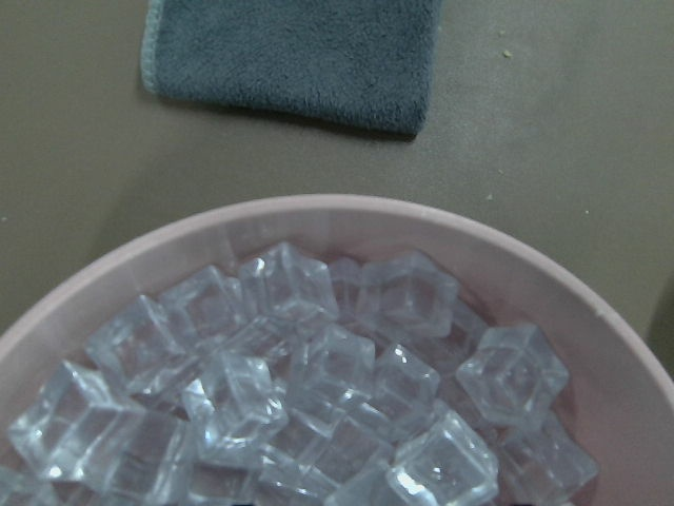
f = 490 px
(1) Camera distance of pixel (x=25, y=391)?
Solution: 0.124m.
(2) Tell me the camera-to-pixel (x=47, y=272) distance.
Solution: 0.207m.
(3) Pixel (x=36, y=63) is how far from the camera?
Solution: 0.212m.
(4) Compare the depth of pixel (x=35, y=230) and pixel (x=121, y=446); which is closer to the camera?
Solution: Pixel (x=121, y=446).
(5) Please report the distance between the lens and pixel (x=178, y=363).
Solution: 0.146m.
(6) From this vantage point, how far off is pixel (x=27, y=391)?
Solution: 0.125m.
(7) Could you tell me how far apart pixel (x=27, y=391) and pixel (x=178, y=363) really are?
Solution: 0.039m.
